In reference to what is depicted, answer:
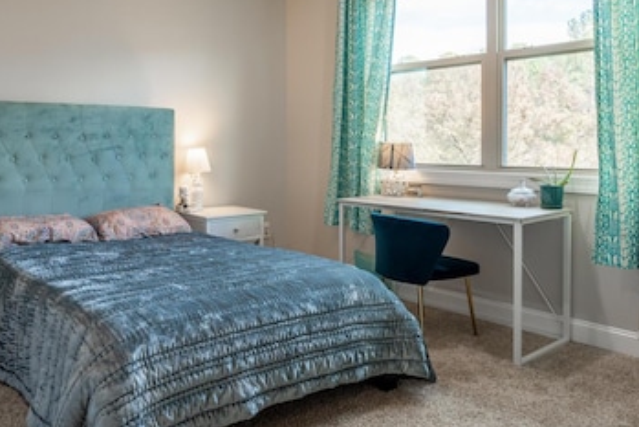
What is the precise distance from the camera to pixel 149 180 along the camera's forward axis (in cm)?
395

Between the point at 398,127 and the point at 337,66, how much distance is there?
2.09ft

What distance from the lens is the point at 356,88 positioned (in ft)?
14.1

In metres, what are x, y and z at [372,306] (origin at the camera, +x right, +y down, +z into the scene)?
(0.21, 0.40, 2.63)

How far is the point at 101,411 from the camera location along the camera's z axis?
1.72 m

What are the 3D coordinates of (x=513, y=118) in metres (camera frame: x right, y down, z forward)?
(1.18, -0.61, 3.83)

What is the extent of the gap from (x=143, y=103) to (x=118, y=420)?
2.76 metres

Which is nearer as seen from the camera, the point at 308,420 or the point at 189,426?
the point at 189,426

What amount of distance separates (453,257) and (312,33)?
2115 millimetres

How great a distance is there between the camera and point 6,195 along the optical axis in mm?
3219

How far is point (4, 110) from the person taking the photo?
3.17 m

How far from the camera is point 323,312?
2.43 meters

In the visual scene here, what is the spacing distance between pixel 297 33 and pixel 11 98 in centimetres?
246

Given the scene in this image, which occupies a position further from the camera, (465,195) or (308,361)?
(465,195)

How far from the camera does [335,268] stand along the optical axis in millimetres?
2764

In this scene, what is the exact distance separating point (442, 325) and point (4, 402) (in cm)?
254

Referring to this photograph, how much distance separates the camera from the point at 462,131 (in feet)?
13.3

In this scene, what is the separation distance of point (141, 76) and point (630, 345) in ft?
11.0

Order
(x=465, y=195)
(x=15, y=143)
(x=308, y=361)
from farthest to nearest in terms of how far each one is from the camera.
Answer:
(x=465, y=195), (x=15, y=143), (x=308, y=361)

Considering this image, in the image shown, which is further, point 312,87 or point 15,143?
point 312,87

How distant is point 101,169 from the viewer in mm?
3673

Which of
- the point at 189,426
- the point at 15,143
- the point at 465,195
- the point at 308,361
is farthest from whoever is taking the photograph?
the point at 465,195

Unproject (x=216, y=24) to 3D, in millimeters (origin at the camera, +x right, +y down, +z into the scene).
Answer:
(-814, -1501, 4411)
